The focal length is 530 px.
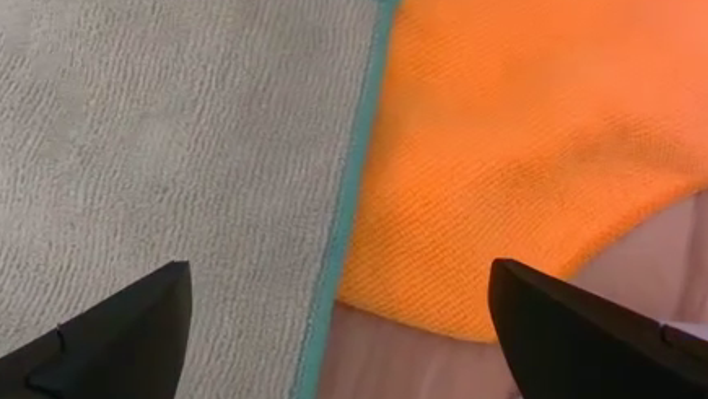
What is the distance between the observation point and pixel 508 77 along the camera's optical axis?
17.7 cm

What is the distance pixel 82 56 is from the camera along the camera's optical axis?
166mm

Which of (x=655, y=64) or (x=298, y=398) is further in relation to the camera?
(x=655, y=64)

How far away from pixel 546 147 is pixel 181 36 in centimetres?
12.5

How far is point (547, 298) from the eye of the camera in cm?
9.0

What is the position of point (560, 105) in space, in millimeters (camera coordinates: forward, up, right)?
(177, 30, 66)

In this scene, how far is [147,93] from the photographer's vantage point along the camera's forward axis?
16.7 centimetres

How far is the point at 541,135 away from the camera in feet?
0.569

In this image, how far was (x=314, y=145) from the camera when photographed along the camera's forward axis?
17.3 centimetres

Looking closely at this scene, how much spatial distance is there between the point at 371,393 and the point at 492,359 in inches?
1.53

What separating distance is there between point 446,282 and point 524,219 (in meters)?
0.032

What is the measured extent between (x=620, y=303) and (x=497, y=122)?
7.0 cm

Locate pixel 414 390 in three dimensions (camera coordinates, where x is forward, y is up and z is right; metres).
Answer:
(0.161, -0.057, 0.018)

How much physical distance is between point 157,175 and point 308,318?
2.57 inches

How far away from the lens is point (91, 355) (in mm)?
63

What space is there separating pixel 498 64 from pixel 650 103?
5.1 centimetres

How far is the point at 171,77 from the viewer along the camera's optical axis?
0.557 ft

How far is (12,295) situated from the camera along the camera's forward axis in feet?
0.475

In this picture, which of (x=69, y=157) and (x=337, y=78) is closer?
(x=69, y=157)

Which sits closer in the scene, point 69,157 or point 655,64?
point 69,157

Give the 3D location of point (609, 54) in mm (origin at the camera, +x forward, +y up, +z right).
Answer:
(184, 48, 84)
